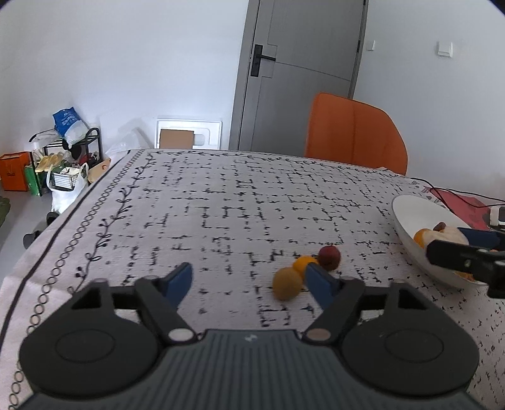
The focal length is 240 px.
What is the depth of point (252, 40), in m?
1.252
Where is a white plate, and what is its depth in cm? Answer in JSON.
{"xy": [414, 214], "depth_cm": 30.6}
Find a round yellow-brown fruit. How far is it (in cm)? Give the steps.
Position in the image: (286, 284)
Opposite edges: (287, 267), (287, 300)
Size in the image = 300 - 267 = 33 px
True size ≈ 2.7 cm
Distance = focal length × true size / size in the image = 240 × 2.7 / 33 = 19.6 cm
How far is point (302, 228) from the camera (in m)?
0.260
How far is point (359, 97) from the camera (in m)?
1.453
